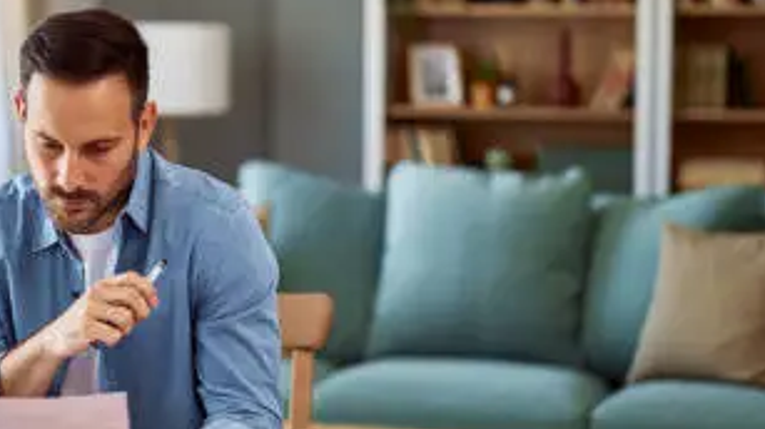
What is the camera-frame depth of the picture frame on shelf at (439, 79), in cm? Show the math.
Opposite edges: (435, 42), (435, 107)
Actual span parallel to the image plane ≈ 22.5 cm
Span in the image = 107 - 42 = 65 px
Focal length ≈ 2180 px
Depth = focal length · actual span / span in the image = 2180 · 22.5 / 65 = 754.6 cm
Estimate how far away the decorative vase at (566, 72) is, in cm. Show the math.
Opposite edges: (568, 29), (568, 106)
Actual span parallel to the image plane ≈ 26.3 cm
Span in the image = 106 - 29 = 77 px
Depth = focal length · actual span / span in the image = 2180 · 26.3 / 77 = 744.6 cm
